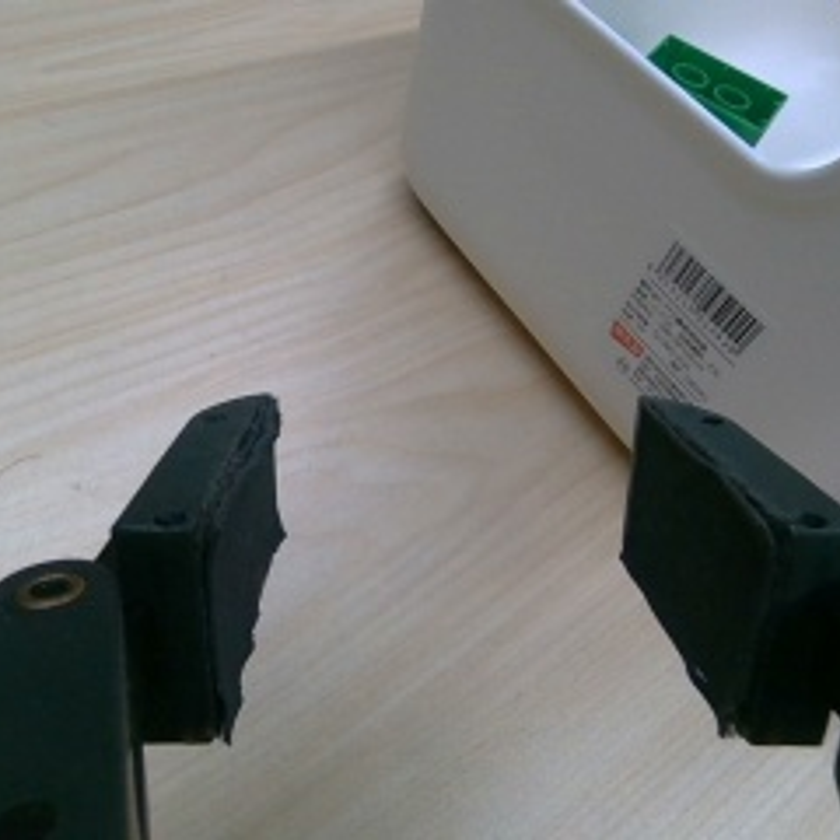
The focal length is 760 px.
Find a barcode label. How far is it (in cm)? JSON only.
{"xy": [684, 271], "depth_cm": 14.8}
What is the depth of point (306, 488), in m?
0.175
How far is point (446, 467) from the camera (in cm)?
18.5
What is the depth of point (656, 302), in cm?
15.7
